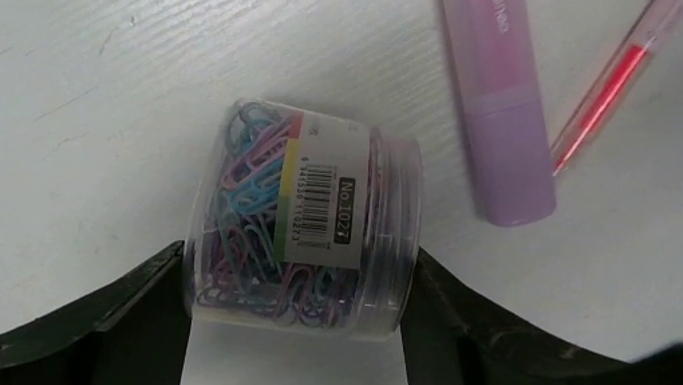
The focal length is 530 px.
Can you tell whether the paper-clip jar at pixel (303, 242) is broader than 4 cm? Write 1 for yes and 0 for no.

1

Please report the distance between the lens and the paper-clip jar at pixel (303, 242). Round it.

about 12 cm

